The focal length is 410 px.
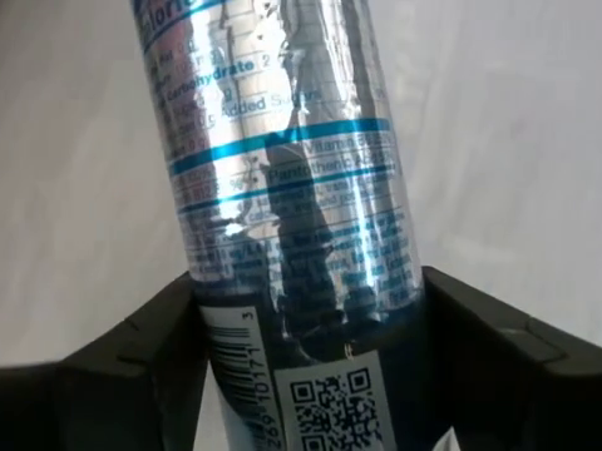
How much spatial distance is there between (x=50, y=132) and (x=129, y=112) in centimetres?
3.3

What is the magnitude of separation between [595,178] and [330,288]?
0.14m

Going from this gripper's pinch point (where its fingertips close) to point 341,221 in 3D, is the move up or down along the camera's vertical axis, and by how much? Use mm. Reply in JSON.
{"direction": "up", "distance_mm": 19}

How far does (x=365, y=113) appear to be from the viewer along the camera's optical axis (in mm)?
79

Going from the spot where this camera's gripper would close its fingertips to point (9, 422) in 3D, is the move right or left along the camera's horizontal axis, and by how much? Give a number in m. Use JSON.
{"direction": "left", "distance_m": 0.029}

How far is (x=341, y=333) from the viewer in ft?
0.24

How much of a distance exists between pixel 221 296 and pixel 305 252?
0.02 m

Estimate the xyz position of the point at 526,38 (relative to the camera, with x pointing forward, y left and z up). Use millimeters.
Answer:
(169, -91, 76)

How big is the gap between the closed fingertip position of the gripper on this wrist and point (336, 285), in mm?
37

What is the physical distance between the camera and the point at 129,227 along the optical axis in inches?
5.85

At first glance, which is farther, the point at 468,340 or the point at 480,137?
the point at 480,137

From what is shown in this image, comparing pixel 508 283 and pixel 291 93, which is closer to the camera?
pixel 291 93

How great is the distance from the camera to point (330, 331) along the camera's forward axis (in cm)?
7.3

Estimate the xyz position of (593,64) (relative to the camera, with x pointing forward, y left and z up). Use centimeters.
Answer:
(16.7, -11.6, 6.4)

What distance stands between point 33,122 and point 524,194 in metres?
0.19

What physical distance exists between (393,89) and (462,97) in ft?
0.09

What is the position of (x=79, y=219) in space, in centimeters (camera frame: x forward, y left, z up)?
(14.9, 8.5, 0.2)

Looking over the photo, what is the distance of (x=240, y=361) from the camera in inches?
2.45

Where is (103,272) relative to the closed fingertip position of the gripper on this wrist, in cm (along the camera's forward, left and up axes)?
(3.5, 7.6, 0.1)

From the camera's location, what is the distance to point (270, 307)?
0.244ft

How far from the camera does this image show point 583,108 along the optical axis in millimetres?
163

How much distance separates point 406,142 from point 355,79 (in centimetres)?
8.6

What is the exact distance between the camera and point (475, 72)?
0.17 meters

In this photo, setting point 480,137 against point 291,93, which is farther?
point 480,137

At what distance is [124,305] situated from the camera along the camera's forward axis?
0.14 meters
